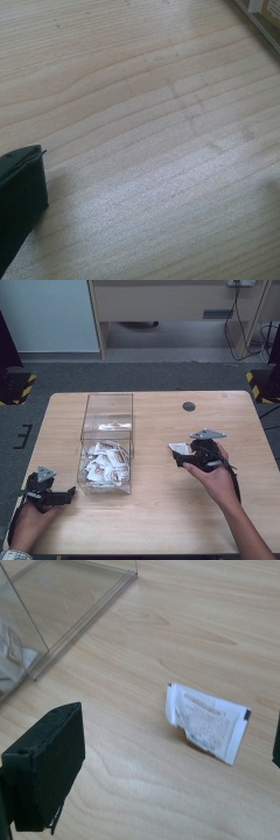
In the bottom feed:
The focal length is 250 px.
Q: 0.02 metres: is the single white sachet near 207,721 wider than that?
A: yes
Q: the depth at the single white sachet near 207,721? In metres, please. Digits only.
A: 0.190
